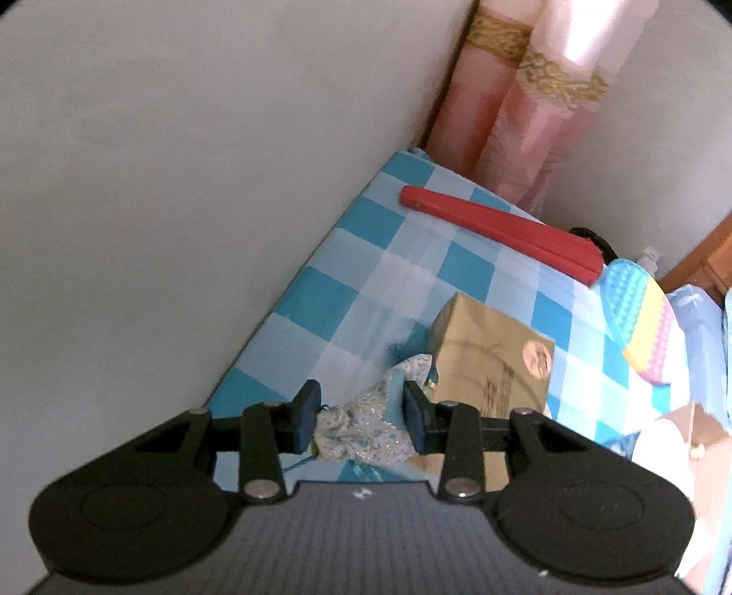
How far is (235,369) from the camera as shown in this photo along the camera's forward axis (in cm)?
24.7

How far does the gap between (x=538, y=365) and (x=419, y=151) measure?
1.223ft

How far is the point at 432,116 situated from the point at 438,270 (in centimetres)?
34.4

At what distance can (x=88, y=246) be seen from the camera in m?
0.076

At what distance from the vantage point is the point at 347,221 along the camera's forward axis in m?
0.340

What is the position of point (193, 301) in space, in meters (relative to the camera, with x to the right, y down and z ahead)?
(-0.084, -0.003, 0.155)

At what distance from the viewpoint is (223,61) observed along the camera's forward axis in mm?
86

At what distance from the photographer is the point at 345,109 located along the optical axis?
203 mm

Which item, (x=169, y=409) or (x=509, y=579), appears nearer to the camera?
(x=509, y=579)

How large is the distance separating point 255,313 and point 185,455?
0.624 ft

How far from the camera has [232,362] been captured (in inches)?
9.69

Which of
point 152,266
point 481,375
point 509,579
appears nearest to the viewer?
point 509,579

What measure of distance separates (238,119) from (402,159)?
0.335m

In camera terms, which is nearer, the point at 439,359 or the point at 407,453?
the point at 407,453

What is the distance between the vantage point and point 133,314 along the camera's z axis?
113 millimetres

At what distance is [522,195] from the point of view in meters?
0.467

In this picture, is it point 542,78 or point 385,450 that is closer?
point 385,450

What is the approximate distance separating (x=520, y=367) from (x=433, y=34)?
1.105 feet

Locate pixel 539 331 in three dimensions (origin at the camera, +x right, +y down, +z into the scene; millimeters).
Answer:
(182, 24, 320)

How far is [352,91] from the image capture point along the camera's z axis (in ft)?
0.639

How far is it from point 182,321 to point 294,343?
0.121m

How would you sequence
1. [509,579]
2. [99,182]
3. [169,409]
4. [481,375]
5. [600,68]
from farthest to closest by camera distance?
[600,68] > [481,375] > [169,409] > [99,182] > [509,579]

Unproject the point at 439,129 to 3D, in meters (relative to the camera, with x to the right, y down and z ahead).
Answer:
(0.129, -0.299, 0.508)
